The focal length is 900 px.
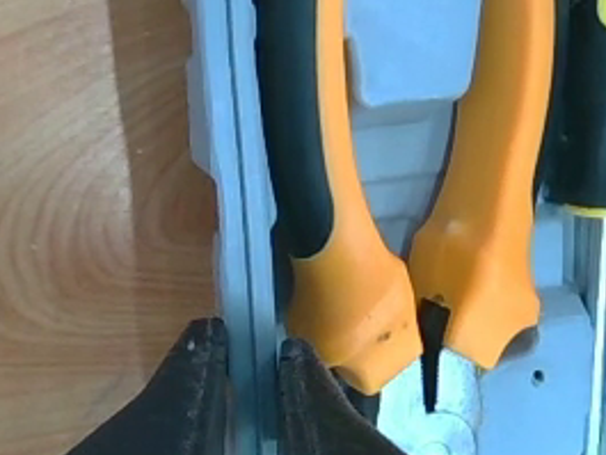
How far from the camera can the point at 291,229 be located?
0.143 meters

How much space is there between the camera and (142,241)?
0.508 feet

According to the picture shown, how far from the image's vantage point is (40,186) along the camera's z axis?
14.5 cm

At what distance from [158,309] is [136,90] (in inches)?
1.53

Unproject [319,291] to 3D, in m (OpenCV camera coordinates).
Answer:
(0.002, 0.010, 0.145)

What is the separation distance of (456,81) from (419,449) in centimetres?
6.5

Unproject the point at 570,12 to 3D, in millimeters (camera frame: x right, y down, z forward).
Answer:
(46, -37, 157)

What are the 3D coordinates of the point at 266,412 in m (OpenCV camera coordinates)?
(-0.006, 0.031, 0.147)

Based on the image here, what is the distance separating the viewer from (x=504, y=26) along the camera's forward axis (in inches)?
5.94

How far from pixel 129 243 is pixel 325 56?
0.156ft

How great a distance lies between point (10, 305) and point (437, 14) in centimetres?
8.5

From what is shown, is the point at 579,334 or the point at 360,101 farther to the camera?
the point at 579,334

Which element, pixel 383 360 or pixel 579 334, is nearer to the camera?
pixel 383 360

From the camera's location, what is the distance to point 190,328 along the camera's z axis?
0.474ft

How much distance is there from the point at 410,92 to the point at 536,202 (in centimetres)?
3.2

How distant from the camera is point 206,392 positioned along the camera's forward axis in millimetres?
113

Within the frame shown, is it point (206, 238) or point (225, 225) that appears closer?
point (225, 225)

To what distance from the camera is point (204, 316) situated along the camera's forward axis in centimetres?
16.3

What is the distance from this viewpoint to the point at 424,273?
0.523ft

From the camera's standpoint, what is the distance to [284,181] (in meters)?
0.140
